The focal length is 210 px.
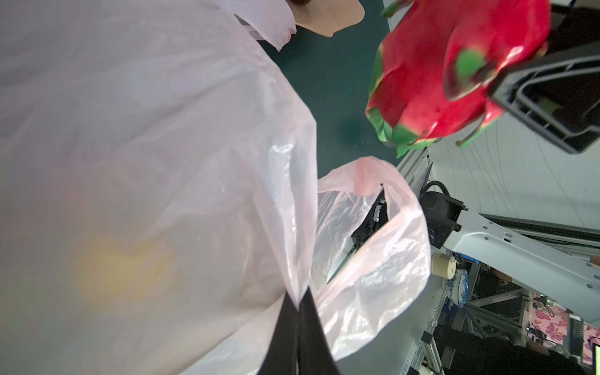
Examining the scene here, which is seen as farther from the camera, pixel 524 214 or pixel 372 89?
pixel 524 214

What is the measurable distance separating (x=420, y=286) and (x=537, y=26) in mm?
150

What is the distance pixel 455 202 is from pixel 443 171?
0.325m

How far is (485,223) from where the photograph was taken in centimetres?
35.4

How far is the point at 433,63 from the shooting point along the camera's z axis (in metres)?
0.137

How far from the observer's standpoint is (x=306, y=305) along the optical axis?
0.083 meters

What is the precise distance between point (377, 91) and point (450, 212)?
1.044 feet

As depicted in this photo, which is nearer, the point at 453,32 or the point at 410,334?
the point at 453,32

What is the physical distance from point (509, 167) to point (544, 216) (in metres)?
0.158

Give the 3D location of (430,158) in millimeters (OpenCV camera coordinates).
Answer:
(414, -71, 654)

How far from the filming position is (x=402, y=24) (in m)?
0.149

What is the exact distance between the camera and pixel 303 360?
6.2 cm

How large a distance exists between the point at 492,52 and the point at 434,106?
38 millimetres

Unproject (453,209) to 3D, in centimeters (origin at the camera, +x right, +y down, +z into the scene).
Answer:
(28.4, 4.5, 38.1)

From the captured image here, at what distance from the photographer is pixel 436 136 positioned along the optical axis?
160 mm

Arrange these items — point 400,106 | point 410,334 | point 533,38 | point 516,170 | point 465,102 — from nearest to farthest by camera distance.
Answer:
point 533,38 < point 465,102 < point 400,106 < point 516,170 < point 410,334

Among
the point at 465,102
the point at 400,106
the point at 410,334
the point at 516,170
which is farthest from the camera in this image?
the point at 410,334

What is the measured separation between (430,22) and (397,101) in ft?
0.155

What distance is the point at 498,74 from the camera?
4.72 inches

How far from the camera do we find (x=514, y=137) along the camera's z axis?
0.489 metres

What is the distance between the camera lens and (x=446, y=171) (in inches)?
25.28

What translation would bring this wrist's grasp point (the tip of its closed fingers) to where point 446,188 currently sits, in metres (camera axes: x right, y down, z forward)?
(0.470, -0.034, 0.566)

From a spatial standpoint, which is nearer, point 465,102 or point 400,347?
point 465,102

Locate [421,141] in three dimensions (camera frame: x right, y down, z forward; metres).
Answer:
(0.099, -0.031, 0.167)

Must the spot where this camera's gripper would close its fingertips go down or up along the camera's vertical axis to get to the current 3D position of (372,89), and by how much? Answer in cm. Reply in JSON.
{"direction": "up", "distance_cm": 12.5}

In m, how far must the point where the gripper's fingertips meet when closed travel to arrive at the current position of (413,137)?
0.144
